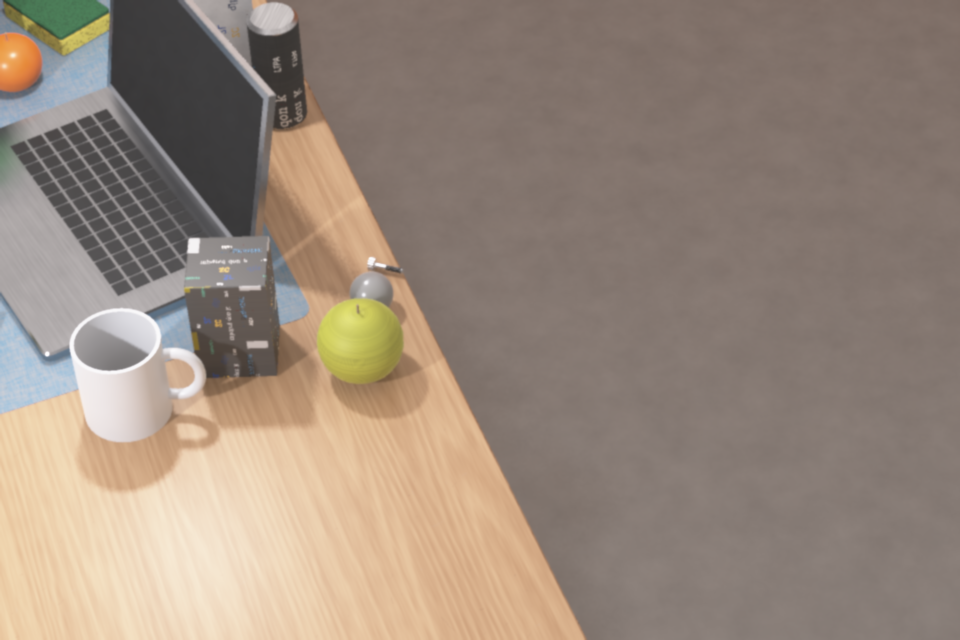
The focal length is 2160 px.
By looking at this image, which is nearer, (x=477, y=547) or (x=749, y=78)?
(x=477, y=547)

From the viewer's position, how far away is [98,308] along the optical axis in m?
2.094

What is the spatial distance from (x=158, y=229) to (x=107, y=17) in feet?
1.150

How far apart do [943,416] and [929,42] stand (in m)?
0.877

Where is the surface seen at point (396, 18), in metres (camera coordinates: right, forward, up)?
(-0.148, 3.838, 0.535)

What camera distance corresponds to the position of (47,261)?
2.141 meters

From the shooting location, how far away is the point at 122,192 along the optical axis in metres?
2.209

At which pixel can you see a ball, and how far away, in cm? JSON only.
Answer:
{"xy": [372, 288], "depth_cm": 206.7}

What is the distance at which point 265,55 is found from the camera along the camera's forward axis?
221.7 centimetres

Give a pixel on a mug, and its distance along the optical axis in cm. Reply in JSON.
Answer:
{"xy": [134, 389], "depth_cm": 194.4}

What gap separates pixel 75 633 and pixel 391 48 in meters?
2.085

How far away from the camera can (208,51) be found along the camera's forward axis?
2086 mm

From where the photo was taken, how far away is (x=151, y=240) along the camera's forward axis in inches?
84.96

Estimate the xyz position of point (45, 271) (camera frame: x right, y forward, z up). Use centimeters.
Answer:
(-42.8, 213.1, 4.8)

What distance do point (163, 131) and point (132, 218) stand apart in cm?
10.7

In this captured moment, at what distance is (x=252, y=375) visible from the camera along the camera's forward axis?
2.041 metres

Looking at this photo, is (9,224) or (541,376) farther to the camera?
(541,376)

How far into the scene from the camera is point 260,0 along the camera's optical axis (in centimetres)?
245.1

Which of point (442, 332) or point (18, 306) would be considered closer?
point (18, 306)
